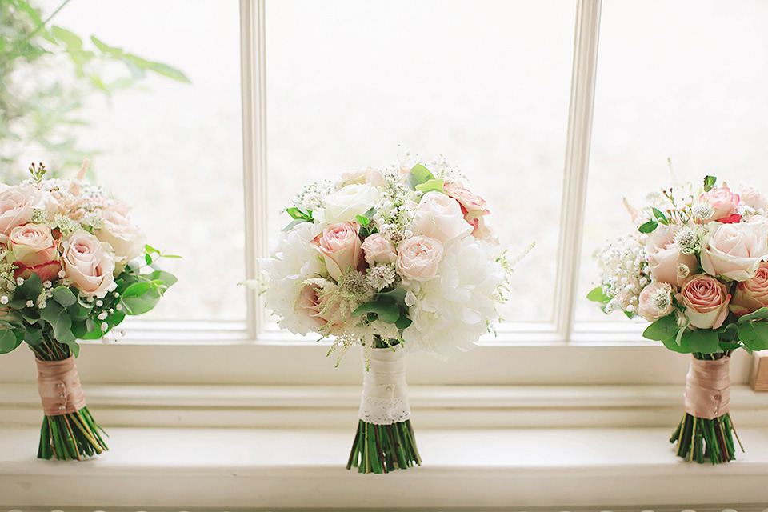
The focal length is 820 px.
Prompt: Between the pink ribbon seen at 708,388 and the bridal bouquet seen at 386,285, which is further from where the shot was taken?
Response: The pink ribbon

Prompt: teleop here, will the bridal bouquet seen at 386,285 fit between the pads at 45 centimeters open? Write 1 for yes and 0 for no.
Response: 1

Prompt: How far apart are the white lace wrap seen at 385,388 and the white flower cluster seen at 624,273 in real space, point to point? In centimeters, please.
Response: 32.5 centimeters

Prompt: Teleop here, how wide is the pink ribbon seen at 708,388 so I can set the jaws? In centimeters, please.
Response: 5.6 centimeters

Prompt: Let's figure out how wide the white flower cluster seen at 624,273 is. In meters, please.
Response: 0.059 meters

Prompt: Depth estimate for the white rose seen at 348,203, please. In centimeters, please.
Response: 89.6 centimeters

